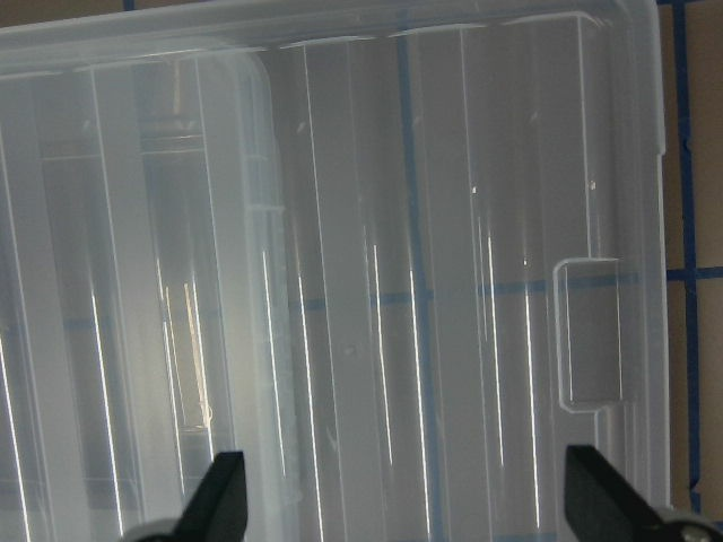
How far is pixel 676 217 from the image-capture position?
0.46 metres

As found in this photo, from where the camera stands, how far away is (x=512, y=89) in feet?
1.50

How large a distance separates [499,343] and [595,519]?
35.8 cm

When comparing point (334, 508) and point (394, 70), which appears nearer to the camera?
point (394, 70)

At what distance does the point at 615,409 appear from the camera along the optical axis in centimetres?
48.0

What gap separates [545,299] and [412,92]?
21.9cm

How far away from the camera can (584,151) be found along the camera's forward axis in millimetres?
458

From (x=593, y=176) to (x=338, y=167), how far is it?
0.738ft

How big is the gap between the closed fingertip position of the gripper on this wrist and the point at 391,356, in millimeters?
325

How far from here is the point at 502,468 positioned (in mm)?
491

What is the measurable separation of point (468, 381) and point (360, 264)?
0.479 feet

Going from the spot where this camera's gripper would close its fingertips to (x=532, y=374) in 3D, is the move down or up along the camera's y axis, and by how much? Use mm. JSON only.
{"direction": "down", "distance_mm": 35}

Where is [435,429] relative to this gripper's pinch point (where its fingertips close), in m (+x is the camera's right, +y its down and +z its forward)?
(0.056, 0.089, 0.329)

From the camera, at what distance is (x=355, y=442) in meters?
0.49

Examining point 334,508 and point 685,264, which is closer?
point 685,264

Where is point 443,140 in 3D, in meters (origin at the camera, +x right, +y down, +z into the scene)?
(0.071, -0.117, 0.463)

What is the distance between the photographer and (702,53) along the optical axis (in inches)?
17.53

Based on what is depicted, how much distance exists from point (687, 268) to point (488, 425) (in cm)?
22.6

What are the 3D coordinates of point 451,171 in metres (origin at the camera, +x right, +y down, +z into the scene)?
(0.078, -0.090, 0.465)

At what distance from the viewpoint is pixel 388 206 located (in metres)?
0.47

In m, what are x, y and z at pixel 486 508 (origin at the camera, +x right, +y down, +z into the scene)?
(0.117, 0.223, 0.495)

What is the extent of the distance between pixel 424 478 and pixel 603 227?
28.3cm

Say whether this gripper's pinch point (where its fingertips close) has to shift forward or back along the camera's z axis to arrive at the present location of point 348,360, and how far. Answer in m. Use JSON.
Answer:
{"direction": "forward", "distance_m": 0.326}

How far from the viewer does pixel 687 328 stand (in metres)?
0.47
